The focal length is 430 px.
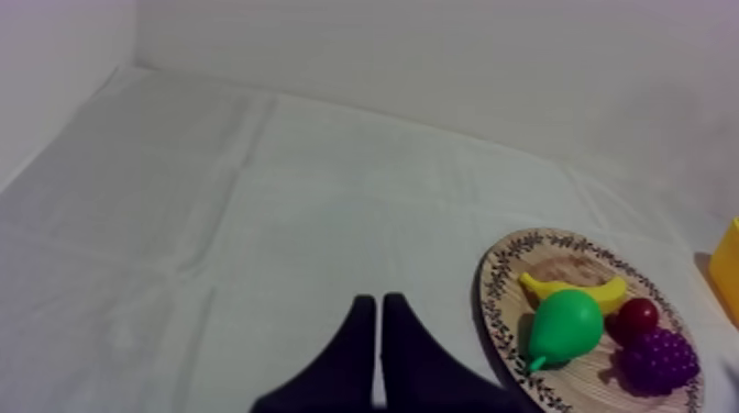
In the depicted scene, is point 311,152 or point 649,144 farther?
point 649,144

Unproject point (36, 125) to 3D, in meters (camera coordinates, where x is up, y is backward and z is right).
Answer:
(0.102, -0.389, -0.400)

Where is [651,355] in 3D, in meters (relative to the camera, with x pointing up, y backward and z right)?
(-0.138, -0.320, 0.267)

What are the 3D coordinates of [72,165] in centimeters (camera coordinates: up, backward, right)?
(5.2, -40.1, -34.2)

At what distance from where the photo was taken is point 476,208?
21.23 inches

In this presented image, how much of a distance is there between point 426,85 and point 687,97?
1.853 feet

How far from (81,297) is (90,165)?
196 mm

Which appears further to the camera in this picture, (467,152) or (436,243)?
(467,152)

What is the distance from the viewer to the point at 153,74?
2.024 ft

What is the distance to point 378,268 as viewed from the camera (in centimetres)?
40.7

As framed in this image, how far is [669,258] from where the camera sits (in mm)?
584

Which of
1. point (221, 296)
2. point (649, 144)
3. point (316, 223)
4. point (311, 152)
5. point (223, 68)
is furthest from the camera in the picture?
point (649, 144)

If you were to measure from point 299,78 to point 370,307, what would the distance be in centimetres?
60.3

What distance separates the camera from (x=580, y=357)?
35.2cm

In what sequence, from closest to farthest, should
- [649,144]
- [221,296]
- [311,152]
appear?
1. [221,296]
2. [311,152]
3. [649,144]

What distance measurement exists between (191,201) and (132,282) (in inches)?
4.76

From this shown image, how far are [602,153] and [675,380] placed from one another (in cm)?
53.4

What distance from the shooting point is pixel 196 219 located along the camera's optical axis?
393mm

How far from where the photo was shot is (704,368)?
15.49 inches

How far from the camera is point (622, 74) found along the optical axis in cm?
65.1

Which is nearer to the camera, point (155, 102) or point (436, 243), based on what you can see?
point (436, 243)

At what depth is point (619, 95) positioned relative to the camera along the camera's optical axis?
675 millimetres

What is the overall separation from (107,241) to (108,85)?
35.3cm
